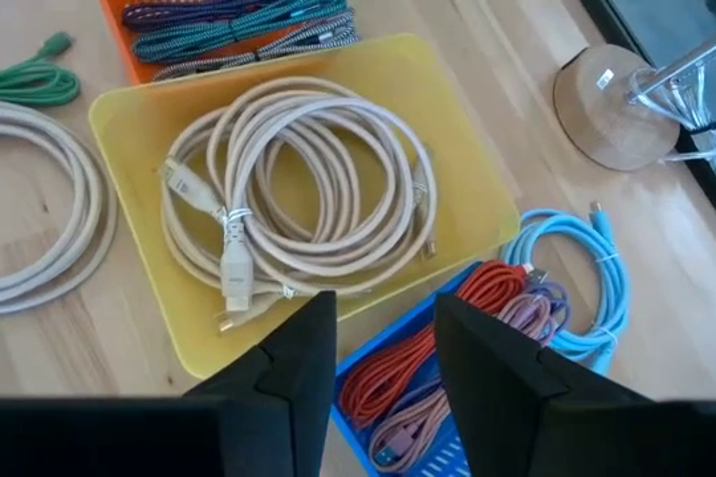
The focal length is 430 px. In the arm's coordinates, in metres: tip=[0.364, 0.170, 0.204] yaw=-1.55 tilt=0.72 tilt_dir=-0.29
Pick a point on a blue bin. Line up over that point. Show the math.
Blue bin: pixel (371, 358)
Where the gripper would land: (286, 355)
Gap right in the image: about 0.053 m
Gap up in the image: about -0.003 m
Image right, in the arm's axes = (cos(yaw), sin(yaw)) = (cos(-1.55), sin(-1.55)) = (0.021, -1.000)
Image up, in the arm's axes = (-sin(yaw), cos(yaw)) = (1.000, 0.021)
Move = gap right * image right + gap up * image up = 0.053 * (0.021, -1.000) + (-0.003) * (1.000, 0.021) = (-0.002, -0.053) m
Goal = tip + move = (0.364, 0.170) + (-0.002, -0.053) = (0.362, 0.117) m
Length of the move = sqrt((-0.002)^2 + (-0.053)^2) = 0.053 m
Lined up already (within 0.02 m)? 0.053 >= 0.02, so no
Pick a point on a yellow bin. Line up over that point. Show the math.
Yellow bin: pixel (141, 111)
Where the gripper would land: (286, 355)
Gap right in the image: about -0.110 m
Gap up in the image: about 0.151 m
Image right, in the arm's axes = (cos(yaw), sin(yaw)) = (cos(-1.55), sin(-1.55)) = (0.021, -1.000)
Image up, in the arm's axes = (-sin(yaw), cos(yaw)) = (1.000, 0.021)
Move = gap right * image right + gap up * image up = -0.110 * (0.021, -1.000) + 0.151 * (1.000, 0.021) = (0.149, 0.113) m
Goal = tip + move = (0.364, 0.170) + (0.149, 0.113) = (0.513, 0.283) m
Length of the move = sqrt(0.149^2 + 0.113^2) = 0.187 m
Lined up already (within 0.02 m)? 0.187 >= 0.02, so no
